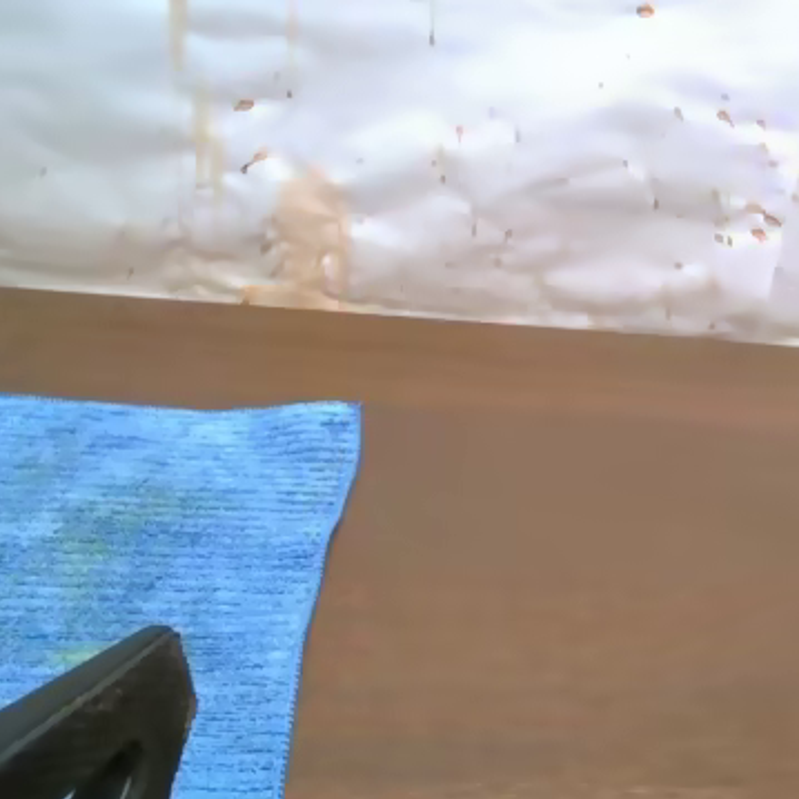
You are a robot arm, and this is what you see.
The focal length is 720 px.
1. Tell the distance of the fingers tips to the cloth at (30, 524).
approximately 34.0 cm
